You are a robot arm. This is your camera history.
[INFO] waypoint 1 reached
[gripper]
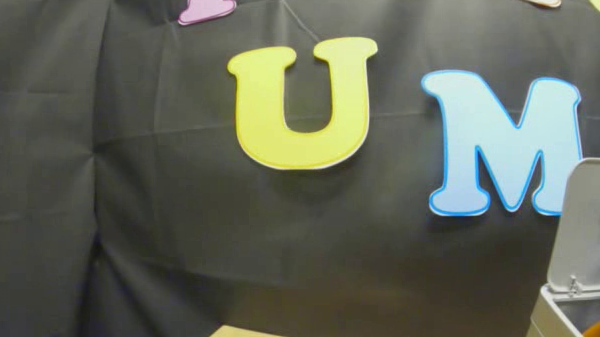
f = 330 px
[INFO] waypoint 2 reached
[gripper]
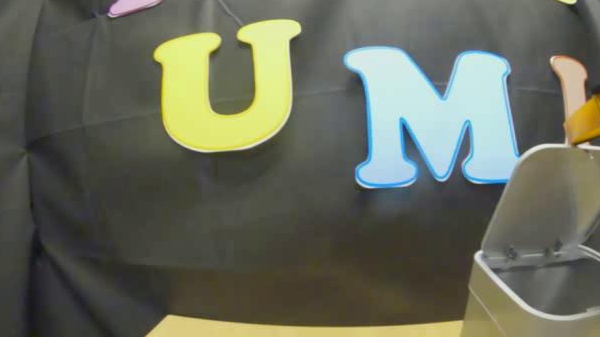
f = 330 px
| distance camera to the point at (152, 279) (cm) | 70.1 |
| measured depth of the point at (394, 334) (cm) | 61.7 |
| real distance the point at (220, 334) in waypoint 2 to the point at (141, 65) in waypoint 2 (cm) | 75.7 |
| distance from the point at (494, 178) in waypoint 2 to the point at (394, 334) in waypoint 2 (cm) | 45.3 |
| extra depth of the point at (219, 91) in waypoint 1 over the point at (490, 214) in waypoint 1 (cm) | 16.4 |
